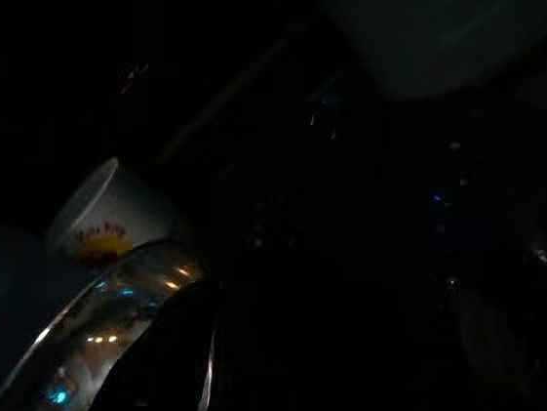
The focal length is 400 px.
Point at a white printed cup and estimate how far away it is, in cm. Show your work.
Location: (102, 209)
Opposite edges: (86, 263), (148, 187)
Apparent span = sqrt((148 - 86)^2 + (263 - 187)^2) = 98 px
Actual span ≈ 7.6 cm
Depth = focal length * actual span / apparent span = 400 * 7.6 / 98 = 31.0 cm
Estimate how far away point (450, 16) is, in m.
0.210
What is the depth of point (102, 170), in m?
0.330
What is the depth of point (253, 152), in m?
0.373
